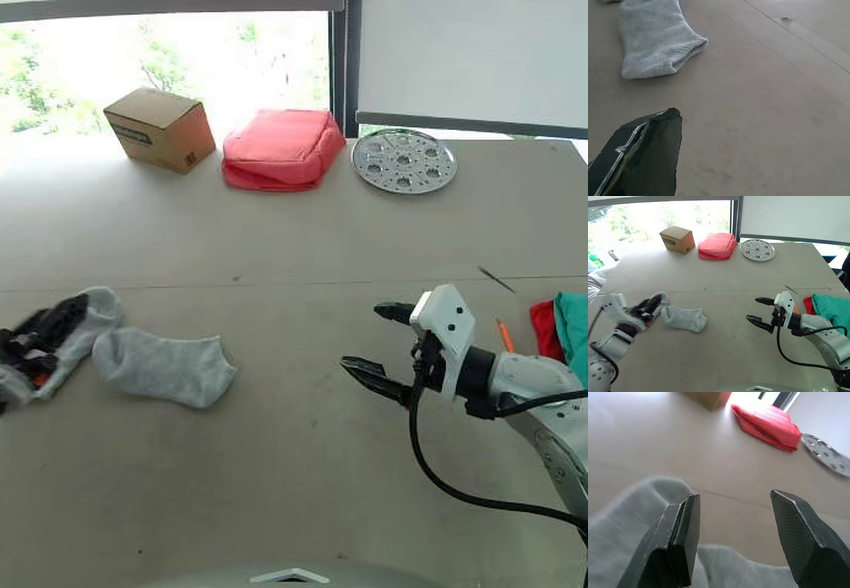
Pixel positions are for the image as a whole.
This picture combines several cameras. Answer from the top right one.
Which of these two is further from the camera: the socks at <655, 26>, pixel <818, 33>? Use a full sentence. In terms of distance to the camera, between the socks at <655, 26> and pixel <818, 33> the larger belongs to the socks at <655, 26>.
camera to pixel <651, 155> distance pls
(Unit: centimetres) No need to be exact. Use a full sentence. The camera is separated from pixel <651, 155> by 7 centimetres.
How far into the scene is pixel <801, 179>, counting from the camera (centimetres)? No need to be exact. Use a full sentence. Along the camera's viewing axis, pixel <801, 179> is 17 centimetres out.
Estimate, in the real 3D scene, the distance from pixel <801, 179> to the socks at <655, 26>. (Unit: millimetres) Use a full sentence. A straight line from pixel <801, 179> to the socks at <655, 26> would be 249 millimetres long.
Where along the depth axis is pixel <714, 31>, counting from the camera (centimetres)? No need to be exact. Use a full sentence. Pixel <714, 31> is at a depth of 31 centimetres.
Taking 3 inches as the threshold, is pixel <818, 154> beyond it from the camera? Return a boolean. true
